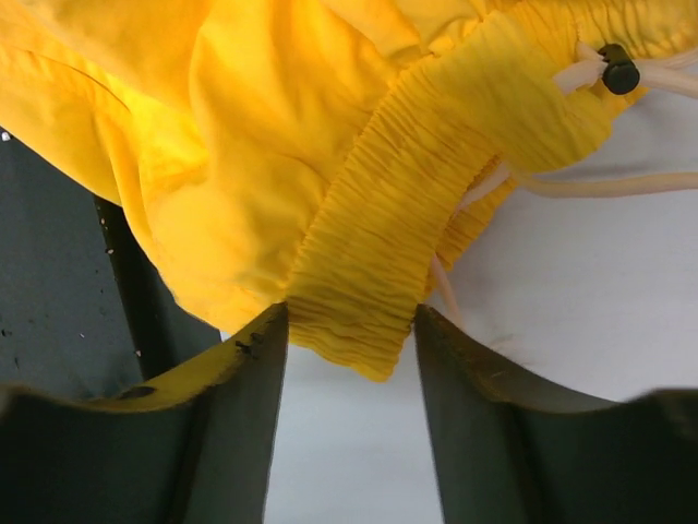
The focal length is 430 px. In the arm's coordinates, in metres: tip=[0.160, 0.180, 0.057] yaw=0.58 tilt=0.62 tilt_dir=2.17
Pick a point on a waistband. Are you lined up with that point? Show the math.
Waistband: pixel (371, 252)
Spot straight below the gripper: (350, 313)
Error right in the image ≈ 0.007 m
Error up in the image ≈ 0.020 m
Image right, in the arm's axes = (cos(yaw), sin(yaw)) = (cos(0.58), sin(0.58)) = (0.836, 0.548)
Image up, in the arm's axes = (-sin(yaw), cos(yaw)) = (-0.548, 0.836)
Move = error right × image right + error up × image up = 0.007 × (0.836, 0.548) + 0.020 × (-0.548, 0.836) = (-0.005, 0.021) m
Goal = tip + move = (0.160, 0.180) + (-0.005, 0.021) = (0.155, 0.201) m
Length of the move = √((-0.005)² + 0.021²) = 0.022 m
Lined up (within 0.02 m)? 0.022 ≥ 0.02, so no
